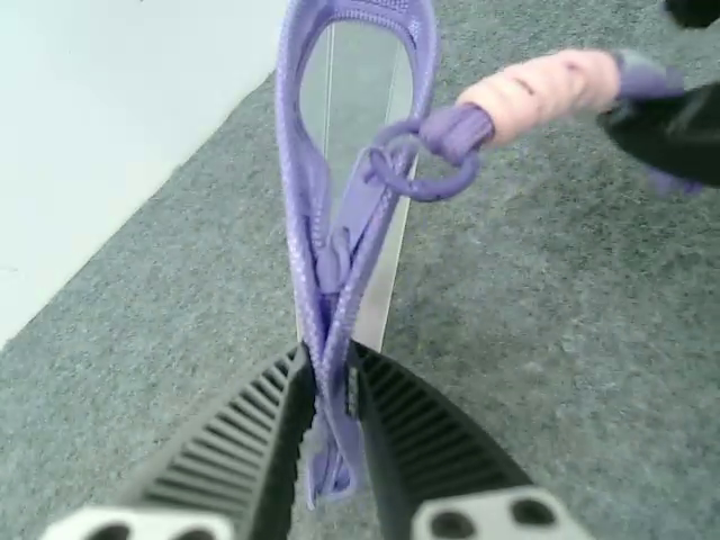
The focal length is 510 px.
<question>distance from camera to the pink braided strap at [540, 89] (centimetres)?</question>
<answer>11.4 cm.</answer>
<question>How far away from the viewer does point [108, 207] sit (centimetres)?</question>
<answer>46.5 cm.</answer>
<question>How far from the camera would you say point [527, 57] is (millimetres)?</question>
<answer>416 mm.</answer>
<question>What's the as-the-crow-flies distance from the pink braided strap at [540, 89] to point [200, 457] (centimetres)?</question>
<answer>10.2 cm.</answer>
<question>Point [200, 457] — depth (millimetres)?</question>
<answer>87 mm.</answer>
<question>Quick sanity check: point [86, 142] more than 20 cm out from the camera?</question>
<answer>Yep.</answer>
